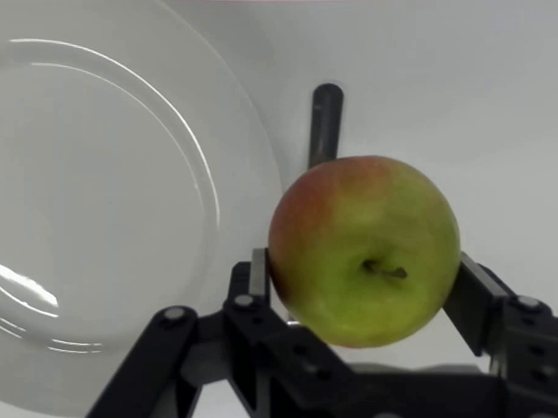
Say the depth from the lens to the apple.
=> 13.4 centimeters
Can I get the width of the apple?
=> 6.5 centimeters
